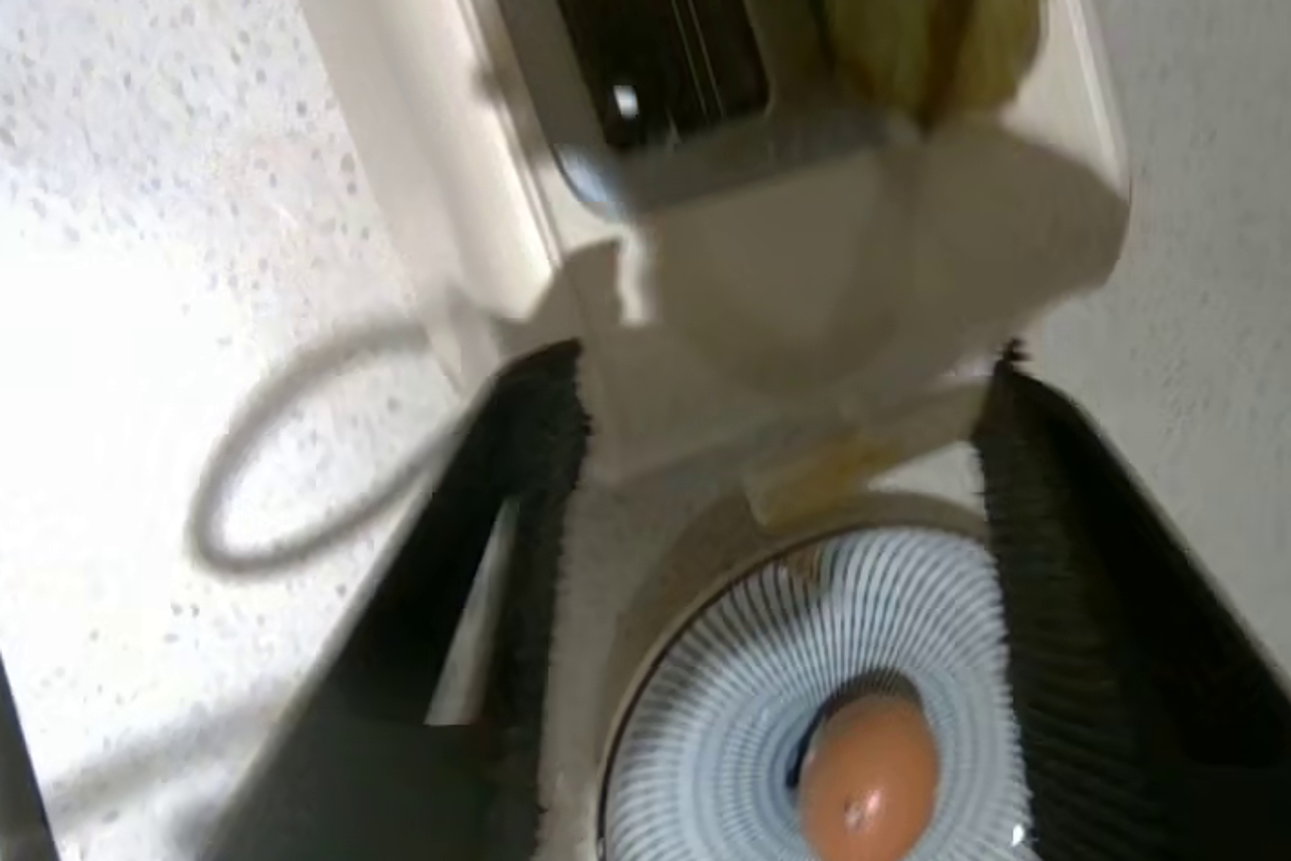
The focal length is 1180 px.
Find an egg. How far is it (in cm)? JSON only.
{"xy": [870, 763], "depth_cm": 37.5}
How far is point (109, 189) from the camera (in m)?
0.310
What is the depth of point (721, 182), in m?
0.190
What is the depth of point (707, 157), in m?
0.188
